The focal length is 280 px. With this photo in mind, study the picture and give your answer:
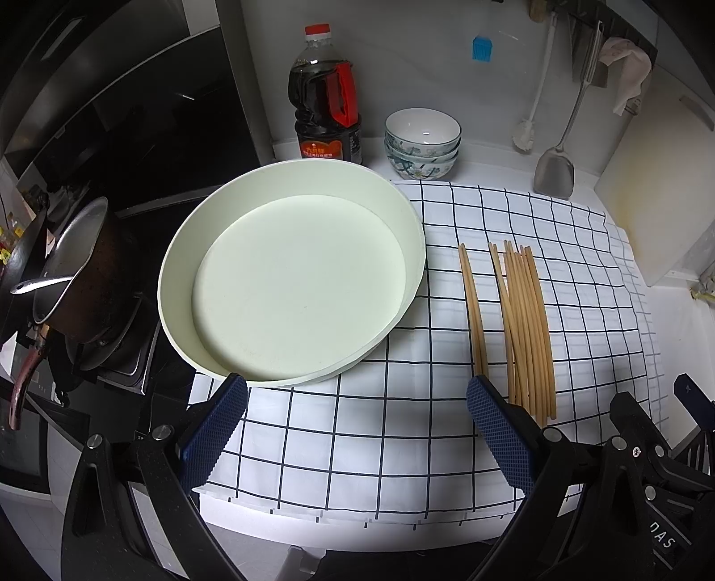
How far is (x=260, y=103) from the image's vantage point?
1.173ft

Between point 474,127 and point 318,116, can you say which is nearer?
point 318,116

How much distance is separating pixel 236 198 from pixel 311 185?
0.106 metres

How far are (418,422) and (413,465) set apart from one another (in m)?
0.044

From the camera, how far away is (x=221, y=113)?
0.304 m

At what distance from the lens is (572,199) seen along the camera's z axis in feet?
1.343

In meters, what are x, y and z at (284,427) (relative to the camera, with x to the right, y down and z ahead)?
(-0.072, 0.127, 0.244)

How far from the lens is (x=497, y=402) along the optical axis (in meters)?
0.084

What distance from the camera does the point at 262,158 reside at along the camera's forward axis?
0.402m

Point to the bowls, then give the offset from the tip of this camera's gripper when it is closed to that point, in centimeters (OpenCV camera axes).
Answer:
(422, 143), offset (8.8, -24.4, 18.9)

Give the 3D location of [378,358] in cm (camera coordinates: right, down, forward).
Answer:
(2.2, 6.1, 27.8)

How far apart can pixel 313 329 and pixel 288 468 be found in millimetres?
144

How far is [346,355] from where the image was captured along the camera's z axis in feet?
0.845

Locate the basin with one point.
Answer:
[286, 277]

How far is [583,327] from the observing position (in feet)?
0.922

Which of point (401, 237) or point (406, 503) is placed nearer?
point (406, 503)

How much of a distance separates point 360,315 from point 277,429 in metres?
0.144

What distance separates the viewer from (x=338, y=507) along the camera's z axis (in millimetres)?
202

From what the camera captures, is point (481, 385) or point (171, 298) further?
point (171, 298)
